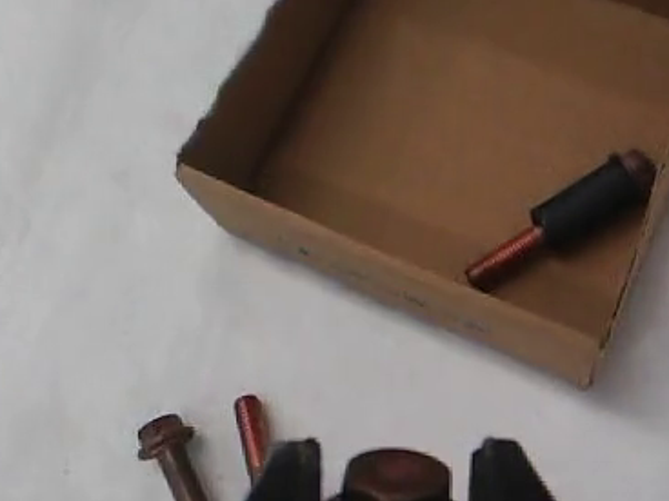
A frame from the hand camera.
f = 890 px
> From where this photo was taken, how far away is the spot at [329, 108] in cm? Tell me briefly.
The depth is 33.5 centimeters.
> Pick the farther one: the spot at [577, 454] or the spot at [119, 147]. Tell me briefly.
Probably the spot at [119, 147].
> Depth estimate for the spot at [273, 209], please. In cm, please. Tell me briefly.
Somewhere near 27.3 centimeters.
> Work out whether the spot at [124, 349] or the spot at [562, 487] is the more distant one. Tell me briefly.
Probably the spot at [124, 349].
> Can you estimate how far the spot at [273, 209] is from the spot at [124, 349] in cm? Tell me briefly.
Looks like 9.0 centimeters.
